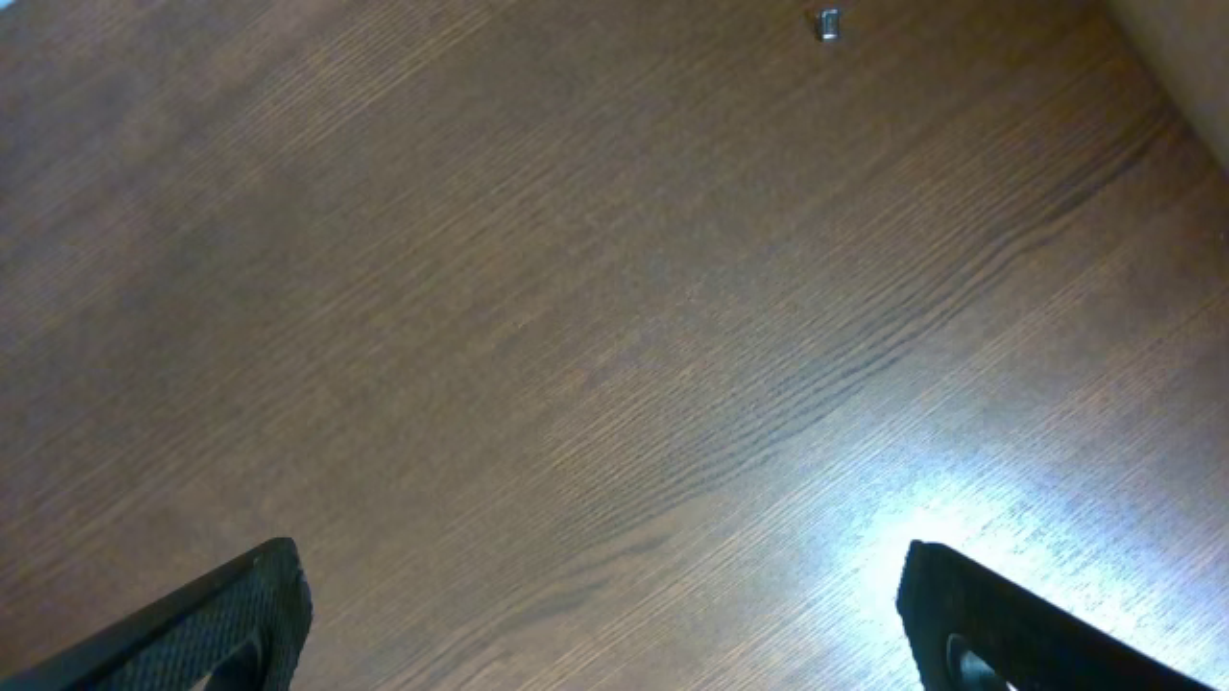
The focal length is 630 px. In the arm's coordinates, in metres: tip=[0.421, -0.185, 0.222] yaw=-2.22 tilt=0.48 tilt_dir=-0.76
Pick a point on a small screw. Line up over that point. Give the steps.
Small screw: at (834, 29)
Going straight down, the gripper lands at: (586, 432)
Gap right in the picture: about 0.131 m
Gap up in the picture: about 0.215 m
Picture right, in the arm's axes = (cos(yaw), sin(yaw)) = (cos(-2.22), sin(-2.22)) = (-0.605, -0.797)
Picture up, in the arm's axes = (-sin(yaw), cos(yaw)) = (0.797, -0.605)
Move = gap right * picture right + gap up * picture up = 0.131 * (-0.605, -0.797) + 0.215 * (0.797, -0.605) = (0.092, -0.234) m
Goal = tip + move = (0.421, -0.185) + (0.092, -0.234) = (0.513, -0.419) m
Distance to move = sqrt(0.092^2 + (-0.234)^2) = 0.251 m
Lined up before the move (within 0.02 m)? 0.251 >= 0.02, so no
